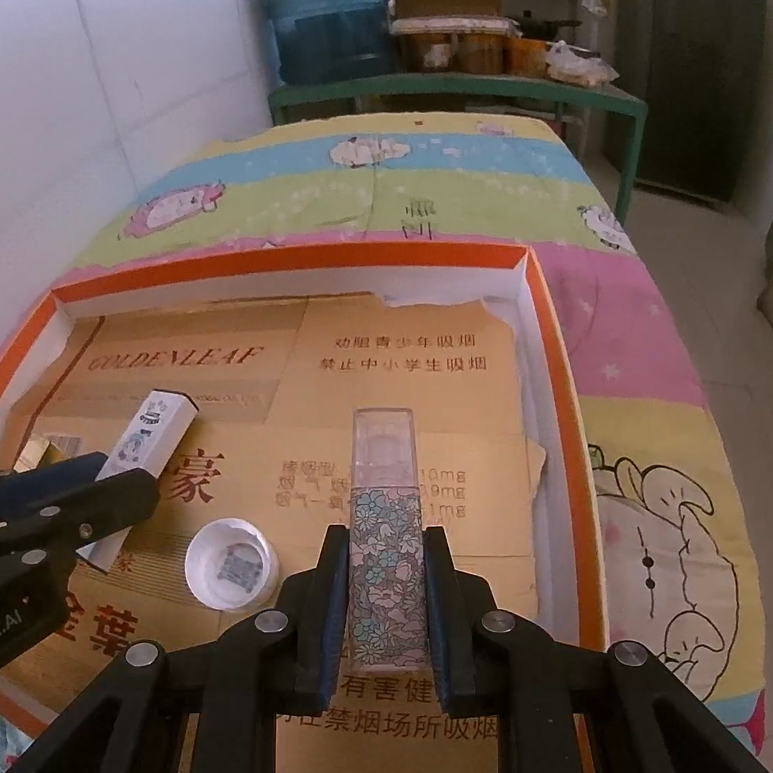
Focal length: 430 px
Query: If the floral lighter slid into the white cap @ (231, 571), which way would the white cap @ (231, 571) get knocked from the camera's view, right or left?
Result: left
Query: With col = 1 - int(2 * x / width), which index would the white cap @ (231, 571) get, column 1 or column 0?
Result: column 1
